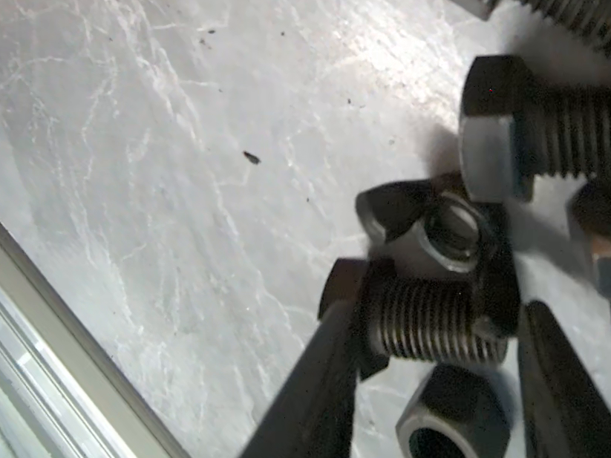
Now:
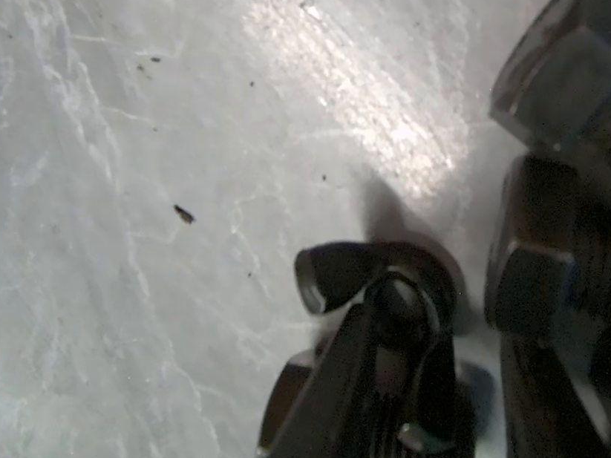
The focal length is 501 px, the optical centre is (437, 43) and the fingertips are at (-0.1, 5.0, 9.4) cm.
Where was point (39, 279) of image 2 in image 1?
[158, 237]
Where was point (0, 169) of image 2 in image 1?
[119, 150]
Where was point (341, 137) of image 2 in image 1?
[356, 62]
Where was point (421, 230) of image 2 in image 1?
[432, 131]
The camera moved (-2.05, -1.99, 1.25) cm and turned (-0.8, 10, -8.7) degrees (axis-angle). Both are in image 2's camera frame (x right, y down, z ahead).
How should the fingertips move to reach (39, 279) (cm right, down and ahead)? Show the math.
Match in image 1: (158, 237)
Lens distortion: small
With the camera's turn undone = (158, 237) rotated by (0.8, -10, 8.7) degrees = (1, 197)
Shift in y = 197 − 279 = -82 px
Pixels from centre = 197 − 43 = 154 px
Depth = (focal length × move down − pixels from centre × move ahead) ÷ shift = (501 × (-1.99) − 154 × 1.25) ÷ (-82) = (-996.99 − 192.5) ÷ (-82) = -1189.49 ÷ (-82) = 14.5 cm
Right of the camera ≈ -11.5 cm
Down from the camera ≈ 6.4 cm
Offset = (right, down, depth) − fingertips = (-11.5, 6.4, 14.5) − (-0.1, 5.0, 9.4) = (-11.4, 1.4, 5.1) cm
If I closed now, would that point be between the fingertips? no
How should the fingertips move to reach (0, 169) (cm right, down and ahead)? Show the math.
Match in image 1: (119, 150)
Lens distortion: small
With the camera's turn undone = (119, 150) rotated by (0.8, -10, 8.7) degrees = (-34, 94)
Shift in y = 94 − 169 = -75 px
Pixels from centre = 94 − 43 = 51 px
Depth = (focal length × move down − pixels from centre × move ahead) ÷ shift = (501 × (-1.99) − 51 × 1.25) ÷ (-75) = (-996.99 − 63.75) ÷ (-75) = -1060.74 ÷ (-75) = 14.1 cm
Right of the camera ≈ -12.3 cm
Down from the camera ≈ 3.3 cm
Offset = (right, down, depth) − fingertips = (-12.3, 3.3, 14.1) − (-0.1, 5.0, 9.4) = (-12.2, -1.7, 4.7) cm
If I closed now, would that point be between the fingertips? no
